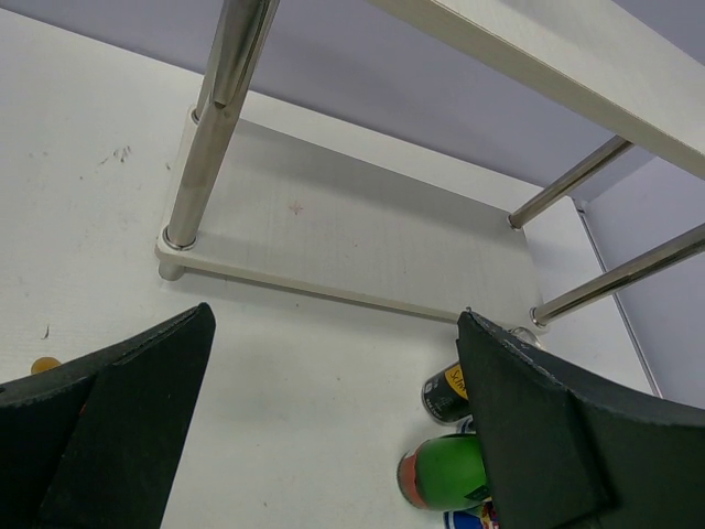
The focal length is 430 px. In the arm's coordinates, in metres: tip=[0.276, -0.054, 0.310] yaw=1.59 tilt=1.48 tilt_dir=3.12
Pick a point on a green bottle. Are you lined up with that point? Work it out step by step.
Green bottle: pixel (442, 476)
Spot straight below the gripper: (187, 456)
Offset right in the image: about 0.216 m
Offset up in the image: about -0.007 m
Image right, in the arm's axes = (cos(yaw), sin(yaw)) = (cos(1.59), sin(1.59)) = (-0.019, 1.000)
Image up, in the arm's axes = (-sin(yaw), cos(yaw)) = (-1.000, -0.019)
Move = offset right * image right + offset up * image up = 0.216 * (-0.019, 1.000) + (-0.007) * (-1.000, -0.019) = (0.003, 0.216) m
Target = tip + move = (0.276, -0.054) + (0.003, 0.216) = (0.279, 0.162) m
Distance to move = sqrt(0.003^2 + 0.216^2) = 0.216 m
Lined up (within 0.02 m)? 0.216 >= 0.02, so no
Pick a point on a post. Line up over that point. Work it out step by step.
Post: pixel (689, 245)
Spot straight below the gripper: (187, 456)
Offset right in the image: about 0.397 m
Offset up in the image: about 0.191 m
Image right, in the arm's axes = (cos(yaw), sin(yaw)) = (cos(1.59), sin(1.59)) = (-0.019, 1.000)
Image up, in the arm's axes = (-sin(yaw), cos(yaw)) = (-1.000, -0.019)
Move = offset right * image right + offset up * image up = 0.397 * (-0.019, 1.000) + 0.191 * (-1.000, -0.019) = (-0.199, 0.393) m
Target = tip + move = (0.276, -0.054) + (-0.199, 0.393) = (0.077, 0.339) m
Distance to move = sqrt((-0.199)^2 + 0.393^2) = 0.441 m
Lined up already (within 0.02 m)? 0.441 >= 0.02, so no
